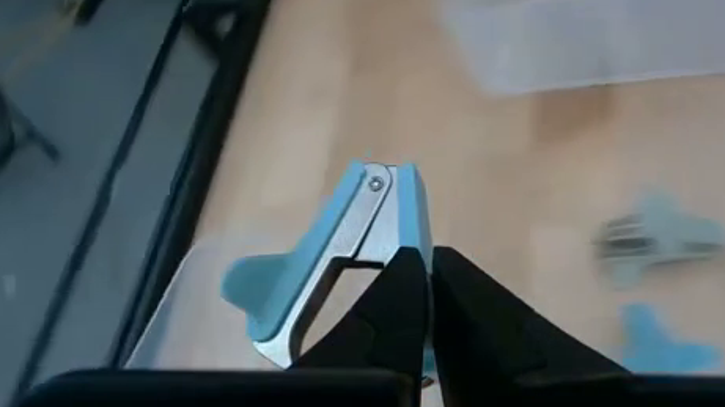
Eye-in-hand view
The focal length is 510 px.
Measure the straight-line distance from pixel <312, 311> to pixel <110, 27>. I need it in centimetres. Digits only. 263.1
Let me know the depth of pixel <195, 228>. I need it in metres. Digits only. 0.382
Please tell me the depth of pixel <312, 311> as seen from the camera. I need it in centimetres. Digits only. 12.0
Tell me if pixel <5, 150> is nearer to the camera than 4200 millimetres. yep
